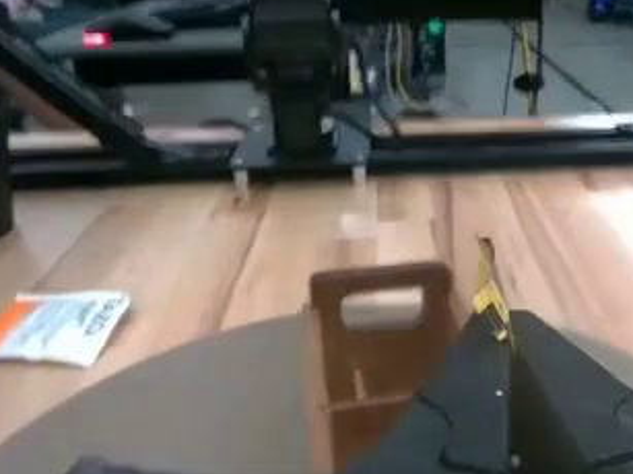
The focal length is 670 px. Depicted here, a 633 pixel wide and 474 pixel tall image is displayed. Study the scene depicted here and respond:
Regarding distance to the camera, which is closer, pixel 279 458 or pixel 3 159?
pixel 279 458

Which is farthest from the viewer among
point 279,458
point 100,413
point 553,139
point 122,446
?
point 553,139

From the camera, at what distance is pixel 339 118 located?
0.65 metres

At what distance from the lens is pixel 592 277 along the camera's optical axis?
1.388 feet

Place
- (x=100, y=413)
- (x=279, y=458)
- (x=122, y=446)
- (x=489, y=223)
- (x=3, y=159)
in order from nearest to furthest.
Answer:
(x=279, y=458), (x=122, y=446), (x=100, y=413), (x=489, y=223), (x=3, y=159)

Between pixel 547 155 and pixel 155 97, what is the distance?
1.986ft

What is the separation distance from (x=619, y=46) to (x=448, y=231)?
16.876ft

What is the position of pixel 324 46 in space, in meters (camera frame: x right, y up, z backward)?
(0.010, 0.161, -0.570)

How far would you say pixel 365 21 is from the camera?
3.105ft

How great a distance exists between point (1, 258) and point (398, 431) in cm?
52.0

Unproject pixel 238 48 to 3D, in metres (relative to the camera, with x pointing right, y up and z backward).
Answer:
(-0.102, 0.262, -0.959)

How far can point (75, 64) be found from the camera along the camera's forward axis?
986 millimetres

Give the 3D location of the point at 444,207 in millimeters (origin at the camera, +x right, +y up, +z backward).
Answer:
(108, 25, -551)

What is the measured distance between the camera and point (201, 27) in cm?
104.6

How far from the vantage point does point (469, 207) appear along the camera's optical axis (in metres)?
0.55

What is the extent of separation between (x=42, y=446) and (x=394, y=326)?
0.17 meters

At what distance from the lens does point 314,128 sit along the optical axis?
2.039 ft

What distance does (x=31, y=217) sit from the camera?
603mm

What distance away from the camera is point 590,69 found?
4.47 metres

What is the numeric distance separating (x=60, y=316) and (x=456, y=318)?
0.24 metres

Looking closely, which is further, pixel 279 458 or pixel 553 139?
pixel 553 139

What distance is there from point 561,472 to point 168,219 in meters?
0.53
